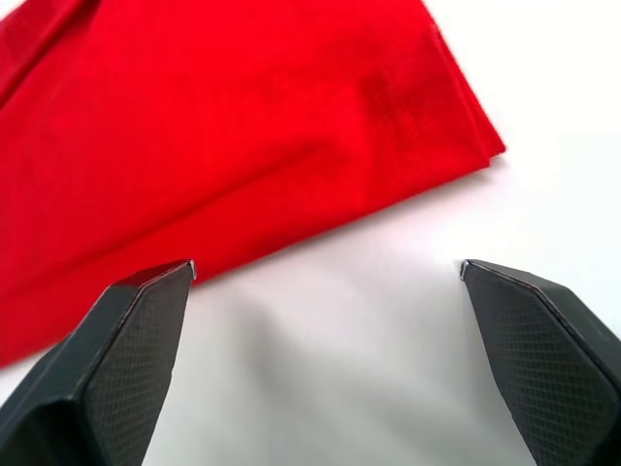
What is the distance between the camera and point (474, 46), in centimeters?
Estimated at 10.4 centimeters.
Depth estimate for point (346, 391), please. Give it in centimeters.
That's 10.9 centimeters.
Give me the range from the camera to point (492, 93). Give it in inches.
Approximately 4.0 inches.
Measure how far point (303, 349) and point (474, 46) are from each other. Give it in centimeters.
Best guess: 10.0 centimeters.
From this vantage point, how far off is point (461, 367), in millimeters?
Close to 96 millimeters.
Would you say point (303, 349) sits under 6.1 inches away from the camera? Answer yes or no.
yes
